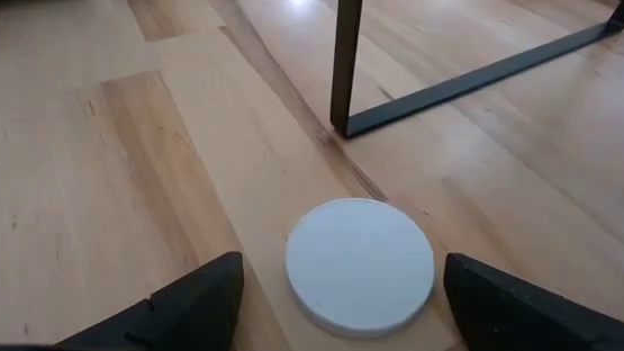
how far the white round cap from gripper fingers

approximately 0.7 centimetres

